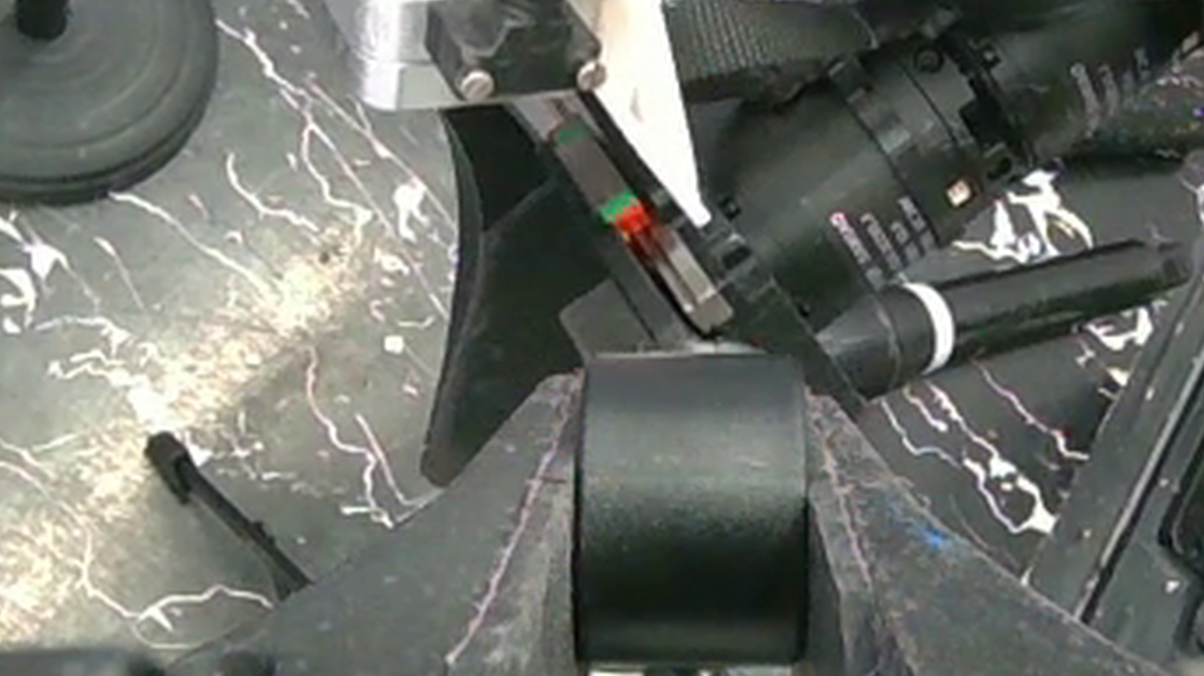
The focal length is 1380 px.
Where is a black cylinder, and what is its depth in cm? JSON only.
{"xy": [691, 537], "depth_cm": 12.4}
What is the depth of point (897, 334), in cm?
53.0
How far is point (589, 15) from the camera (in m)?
0.222
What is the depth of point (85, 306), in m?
0.450
